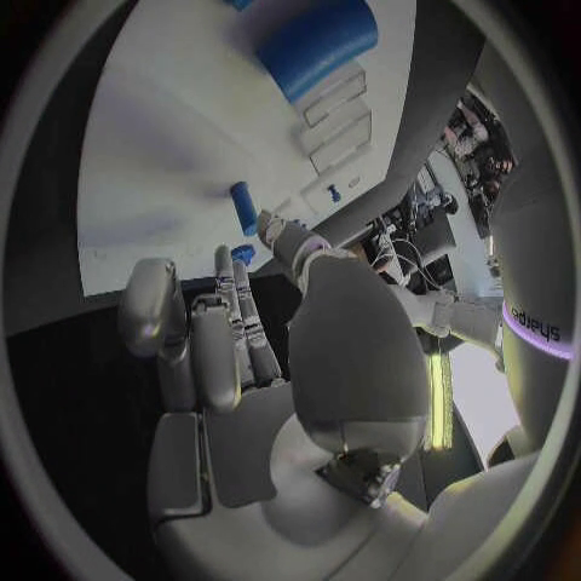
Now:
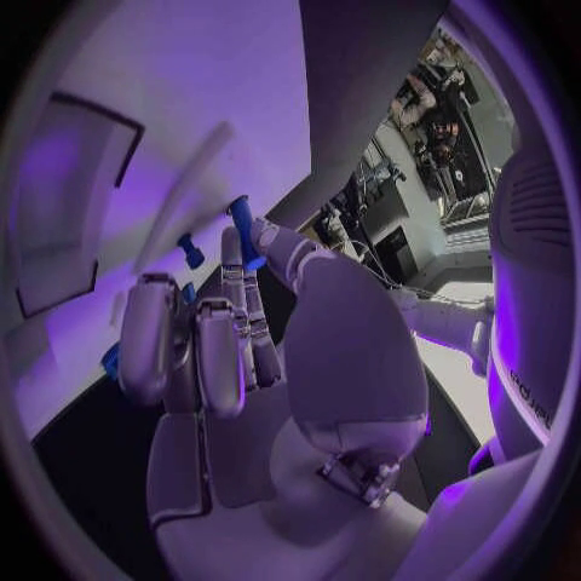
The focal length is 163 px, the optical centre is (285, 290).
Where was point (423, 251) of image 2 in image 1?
[468, 290]
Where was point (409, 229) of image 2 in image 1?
[456, 263]
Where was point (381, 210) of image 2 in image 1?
[430, 235]
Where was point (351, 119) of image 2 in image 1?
[411, 151]
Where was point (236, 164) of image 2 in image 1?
[363, 161]
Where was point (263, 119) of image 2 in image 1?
[378, 146]
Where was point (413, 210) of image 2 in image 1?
[461, 243]
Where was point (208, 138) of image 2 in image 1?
[362, 147]
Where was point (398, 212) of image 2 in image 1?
[447, 241]
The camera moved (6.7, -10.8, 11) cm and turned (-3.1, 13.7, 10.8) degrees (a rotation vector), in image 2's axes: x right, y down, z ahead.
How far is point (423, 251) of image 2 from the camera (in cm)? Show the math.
Match in image 1: (468, 290)
Lens distortion: too large to triangulate
Depth by eye ≈ 235.7 cm
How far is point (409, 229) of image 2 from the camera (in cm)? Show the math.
Match in image 1: (456, 263)
Lens distortion: too large to triangulate
Depth by eye ≈ 234.8 cm
